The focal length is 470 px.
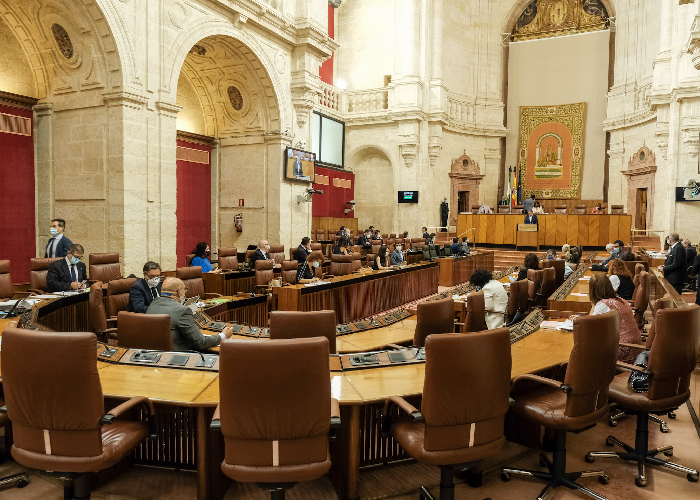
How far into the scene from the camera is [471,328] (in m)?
3.98

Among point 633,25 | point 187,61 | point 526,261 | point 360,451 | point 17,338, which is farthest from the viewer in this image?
point 633,25

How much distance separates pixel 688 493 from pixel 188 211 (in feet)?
35.2

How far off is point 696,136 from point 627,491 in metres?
13.3

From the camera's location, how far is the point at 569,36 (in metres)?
18.9

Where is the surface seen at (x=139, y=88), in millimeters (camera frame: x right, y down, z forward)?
(-3441, -2639, 7645)

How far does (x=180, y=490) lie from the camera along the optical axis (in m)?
2.62

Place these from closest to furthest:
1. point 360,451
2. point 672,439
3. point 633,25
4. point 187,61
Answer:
point 360,451, point 672,439, point 187,61, point 633,25

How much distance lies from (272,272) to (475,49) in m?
16.3

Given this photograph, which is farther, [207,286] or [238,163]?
[238,163]

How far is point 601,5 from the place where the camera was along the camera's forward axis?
18.5 metres

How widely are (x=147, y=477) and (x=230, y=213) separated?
31.1ft

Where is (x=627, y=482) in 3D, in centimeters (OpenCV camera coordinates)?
(171, 143, 288)

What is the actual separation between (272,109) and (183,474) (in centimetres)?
952

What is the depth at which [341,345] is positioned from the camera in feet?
12.5

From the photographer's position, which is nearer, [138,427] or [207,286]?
[138,427]

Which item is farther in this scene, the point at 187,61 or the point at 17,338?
the point at 187,61

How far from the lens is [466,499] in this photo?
264cm

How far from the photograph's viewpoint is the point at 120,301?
4.73 meters

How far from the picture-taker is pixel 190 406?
229cm

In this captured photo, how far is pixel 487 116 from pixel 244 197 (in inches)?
483

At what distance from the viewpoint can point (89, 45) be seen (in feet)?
24.3

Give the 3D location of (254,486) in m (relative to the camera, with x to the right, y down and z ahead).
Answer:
(-0.55, 1.36, 2.68)
